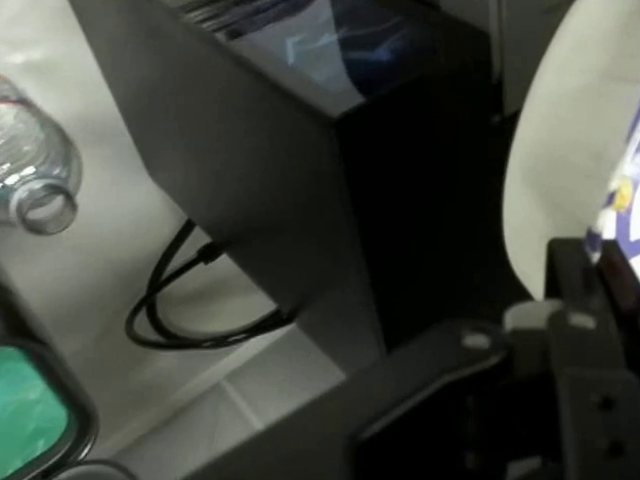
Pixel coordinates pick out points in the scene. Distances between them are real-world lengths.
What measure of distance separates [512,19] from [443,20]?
0.03 meters

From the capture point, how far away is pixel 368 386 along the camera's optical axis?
0.11m

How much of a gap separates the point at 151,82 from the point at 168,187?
12.9 cm

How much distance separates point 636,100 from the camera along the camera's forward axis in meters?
0.15

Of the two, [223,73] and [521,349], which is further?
[223,73]

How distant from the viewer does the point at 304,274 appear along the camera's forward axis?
1.333 feet

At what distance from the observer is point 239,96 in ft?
1.12

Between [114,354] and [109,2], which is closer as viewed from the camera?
[109,2]

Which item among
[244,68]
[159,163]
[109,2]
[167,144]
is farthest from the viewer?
[159,163]

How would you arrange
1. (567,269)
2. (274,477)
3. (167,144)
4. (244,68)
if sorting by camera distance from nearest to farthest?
(274,477), (567,269), (244,68), (167,144)

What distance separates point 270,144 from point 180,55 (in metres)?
0.08

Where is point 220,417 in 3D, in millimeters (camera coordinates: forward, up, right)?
(627, -141, -77)

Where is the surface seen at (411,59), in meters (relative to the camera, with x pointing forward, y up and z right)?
(0.299, 0.073, 0.037)

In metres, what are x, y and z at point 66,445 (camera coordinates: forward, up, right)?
(0.448, -0.113, -0.137)

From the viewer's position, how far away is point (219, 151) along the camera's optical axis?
41.1cm

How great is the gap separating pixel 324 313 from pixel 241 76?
149mm

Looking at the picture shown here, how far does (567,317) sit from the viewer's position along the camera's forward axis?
12.3 cm

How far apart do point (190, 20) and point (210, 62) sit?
0.02 m

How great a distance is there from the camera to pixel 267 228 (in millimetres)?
417

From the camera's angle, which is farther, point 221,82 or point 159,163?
point 159,163

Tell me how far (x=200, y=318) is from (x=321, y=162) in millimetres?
394

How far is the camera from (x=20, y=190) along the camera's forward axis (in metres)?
0.38

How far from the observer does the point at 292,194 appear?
35.2cm
